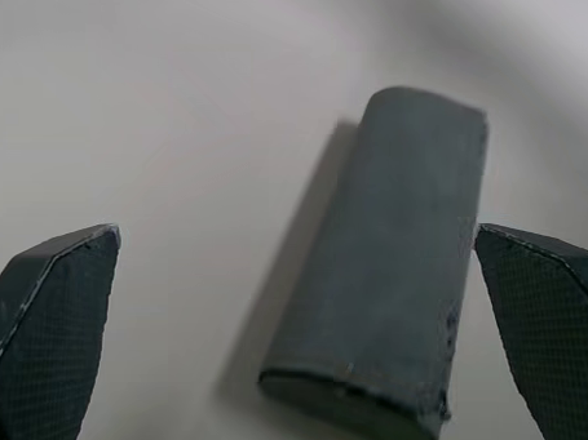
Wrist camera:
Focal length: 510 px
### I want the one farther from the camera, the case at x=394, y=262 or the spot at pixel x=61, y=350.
the case at x=394, y=262

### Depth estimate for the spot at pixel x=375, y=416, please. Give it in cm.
15.2 centimeters

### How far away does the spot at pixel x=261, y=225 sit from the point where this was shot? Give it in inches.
8.5 inches

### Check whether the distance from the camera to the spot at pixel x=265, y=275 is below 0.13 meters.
no

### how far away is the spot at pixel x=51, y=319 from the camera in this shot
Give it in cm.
6.7 centimeters

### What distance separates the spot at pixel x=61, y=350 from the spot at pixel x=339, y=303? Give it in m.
0.105 meters

